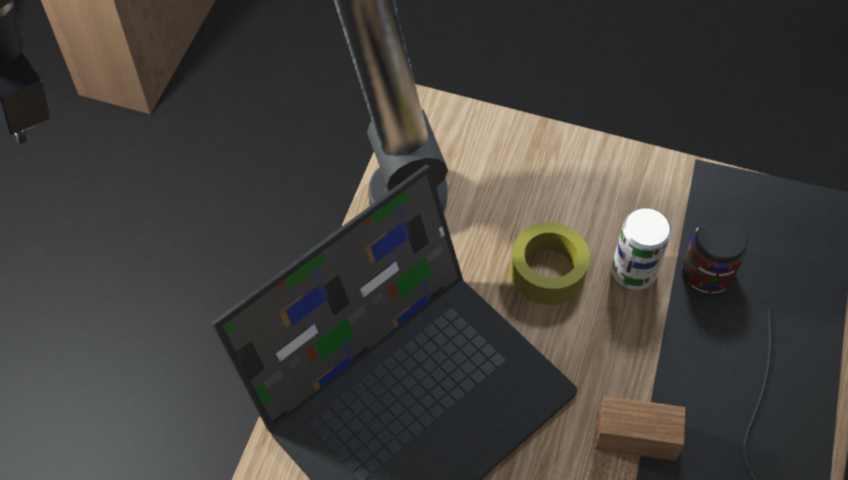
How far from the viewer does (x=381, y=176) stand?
1.727m

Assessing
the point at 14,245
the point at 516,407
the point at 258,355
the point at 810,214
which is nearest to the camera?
the point at 258,355

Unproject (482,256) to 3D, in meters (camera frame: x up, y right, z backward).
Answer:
(-0.024, 0.086, -1.694)

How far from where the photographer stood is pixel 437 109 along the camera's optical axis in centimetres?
183.9

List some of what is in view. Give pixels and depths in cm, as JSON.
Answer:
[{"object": "jar", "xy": [715, 254], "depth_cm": 158.2}, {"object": "block", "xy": [640, 428], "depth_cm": 149.0}]

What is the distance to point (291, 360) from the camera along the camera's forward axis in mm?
1502

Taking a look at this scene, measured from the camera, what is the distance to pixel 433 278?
1.616m

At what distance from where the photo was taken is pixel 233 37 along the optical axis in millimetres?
2727

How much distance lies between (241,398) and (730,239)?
3.466 ft

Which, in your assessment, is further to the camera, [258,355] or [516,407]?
[516,407]

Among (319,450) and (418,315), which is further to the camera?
(418,315)

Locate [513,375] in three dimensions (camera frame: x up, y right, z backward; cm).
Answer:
(-18.6, 12.3, -158.0)

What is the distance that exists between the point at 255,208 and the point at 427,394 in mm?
1018

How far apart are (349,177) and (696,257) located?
106.9 cm

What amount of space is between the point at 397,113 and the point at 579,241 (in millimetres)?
342

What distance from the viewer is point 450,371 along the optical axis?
158.2 centimetres

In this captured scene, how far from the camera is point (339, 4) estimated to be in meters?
1.329

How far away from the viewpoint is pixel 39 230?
2440 millimetres
